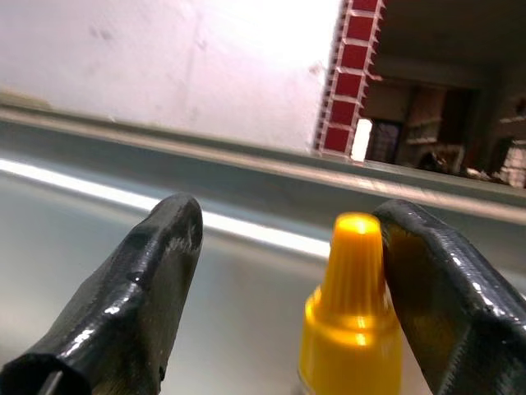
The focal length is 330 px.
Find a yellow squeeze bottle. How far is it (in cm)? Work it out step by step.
Pixel: (352, 329)
Opposite edges: (306, 303), (389, 303)
Size in pixels = 389 − 306 = 83 px
Real size ≈ 2.2 cm
Distance from the camera = focal length × real size / size in pixels = 330 × 2.2 / 83 = 8.7 cm
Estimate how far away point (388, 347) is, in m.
0.082
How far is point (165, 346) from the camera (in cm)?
7.1
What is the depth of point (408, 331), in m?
0.081
